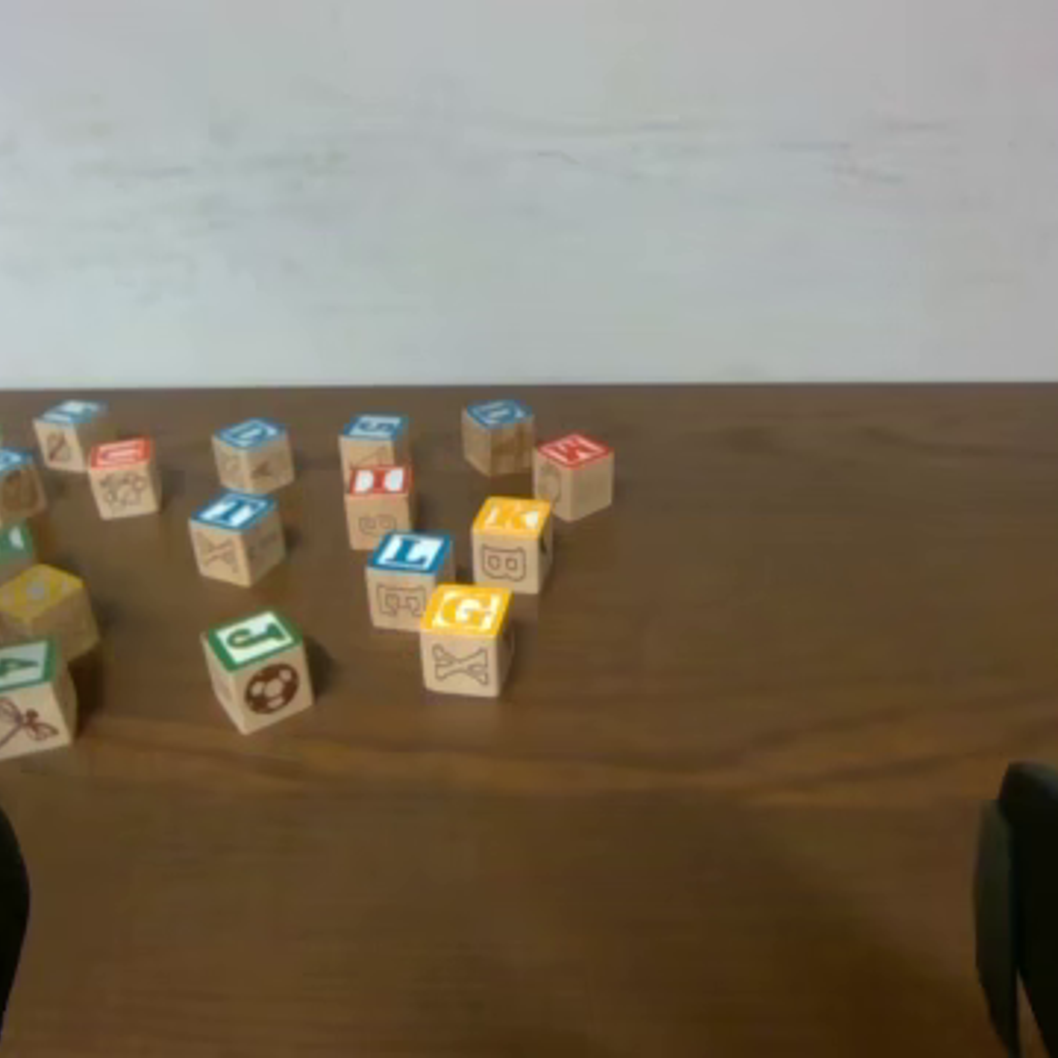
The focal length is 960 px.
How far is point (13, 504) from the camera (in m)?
0.485
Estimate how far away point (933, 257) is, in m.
0.558
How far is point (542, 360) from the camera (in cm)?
61.2
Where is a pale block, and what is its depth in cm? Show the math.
Pixel: (251, 648)
Edges: (244, 622), (277, 722)
Apparent size = sqrt((277 - 244)^2 + (722 - 622)^2) = 105 px
True size: about 3.9 cm
Distance = focal length * true size / apparent size = 960 * 3.9 / 105 = 35.7 cm
